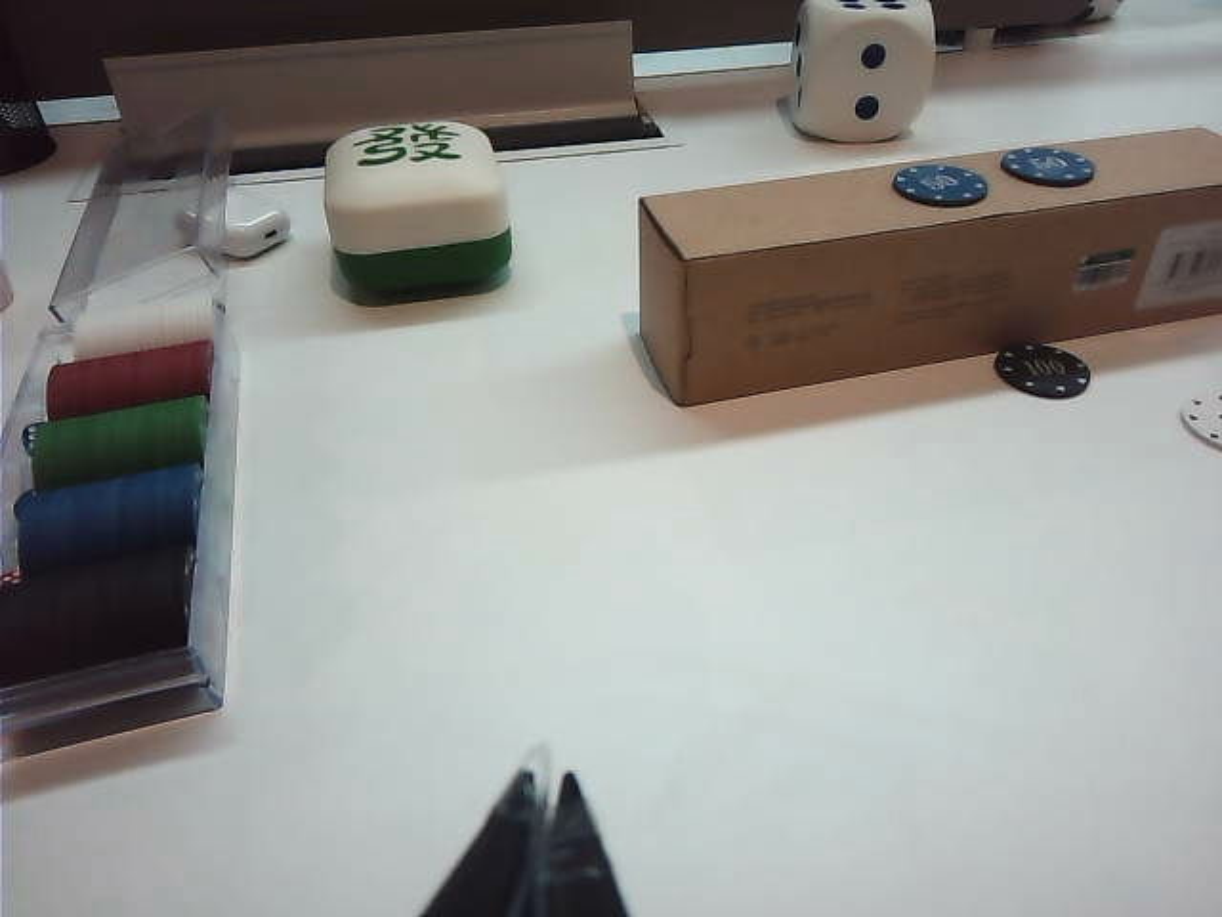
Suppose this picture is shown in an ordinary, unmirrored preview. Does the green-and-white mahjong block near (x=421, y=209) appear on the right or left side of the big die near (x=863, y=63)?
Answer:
Left.
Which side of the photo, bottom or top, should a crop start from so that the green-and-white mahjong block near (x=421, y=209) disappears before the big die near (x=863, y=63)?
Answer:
Bottom.
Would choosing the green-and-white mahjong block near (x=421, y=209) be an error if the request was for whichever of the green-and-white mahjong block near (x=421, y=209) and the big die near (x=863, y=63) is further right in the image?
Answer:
Yes.
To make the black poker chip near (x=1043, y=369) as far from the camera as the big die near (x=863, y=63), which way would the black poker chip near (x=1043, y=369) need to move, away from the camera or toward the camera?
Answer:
Away from the camera.
